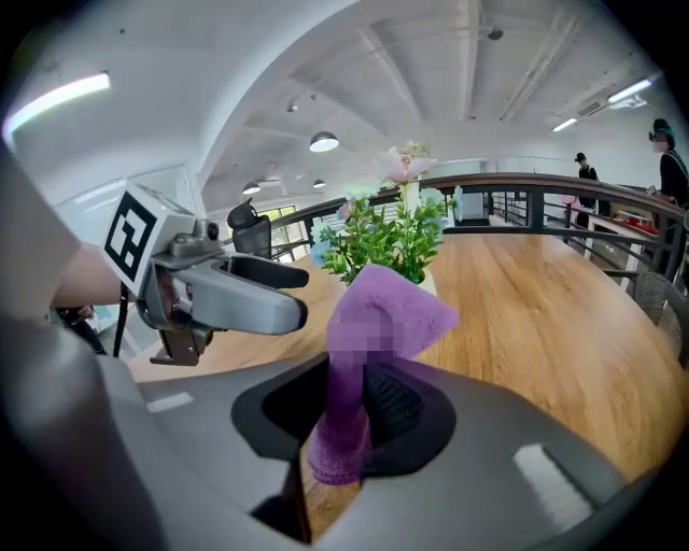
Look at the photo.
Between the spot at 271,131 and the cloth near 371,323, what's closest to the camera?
The cloth near 371,323

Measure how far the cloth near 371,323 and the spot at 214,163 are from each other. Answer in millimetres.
2954mm

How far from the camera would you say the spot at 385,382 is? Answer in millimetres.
72mm

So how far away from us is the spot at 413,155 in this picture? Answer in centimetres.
36.2cm

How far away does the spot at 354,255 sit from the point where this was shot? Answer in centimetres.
17.4cm

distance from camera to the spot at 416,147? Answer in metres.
0.356m

